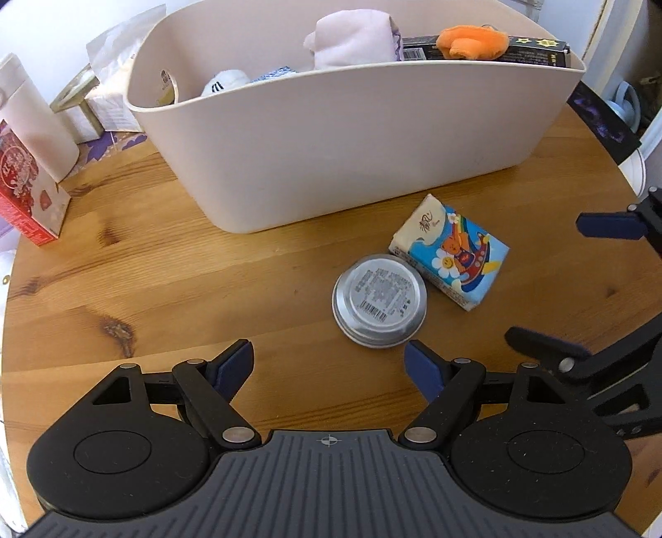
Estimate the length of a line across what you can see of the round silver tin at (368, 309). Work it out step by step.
Actual span ≈ 5.5 cm
Edge pixels: (341, 330), (419, 274)
Span in the image = √((419 - 341)² + (330 - 274)²) = 96 px
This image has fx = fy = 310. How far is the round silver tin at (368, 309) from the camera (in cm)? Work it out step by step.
Depth = focal length · actual span / span in the image = 310 · 5.5 / 96 = 17.8 cm
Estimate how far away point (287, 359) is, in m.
0.18
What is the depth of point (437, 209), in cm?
18.4
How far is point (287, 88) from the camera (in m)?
0.10
